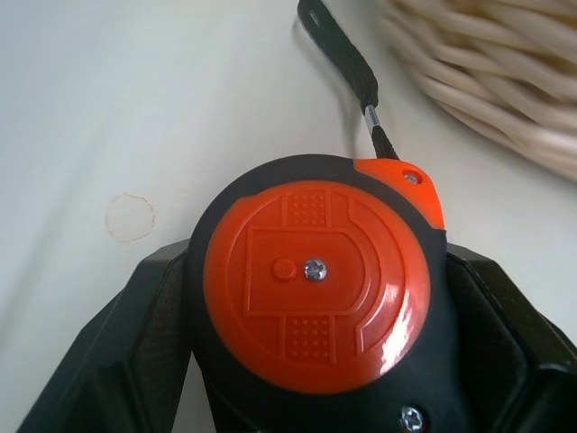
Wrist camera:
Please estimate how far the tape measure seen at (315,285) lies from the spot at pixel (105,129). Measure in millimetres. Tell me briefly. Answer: About 104 millimetres, straight-line.
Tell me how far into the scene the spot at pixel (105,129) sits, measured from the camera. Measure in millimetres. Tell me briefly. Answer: 129 millimetres, roughly.
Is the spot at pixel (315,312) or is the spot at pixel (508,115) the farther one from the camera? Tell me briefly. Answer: The spot at pixel (508,115), by depth.
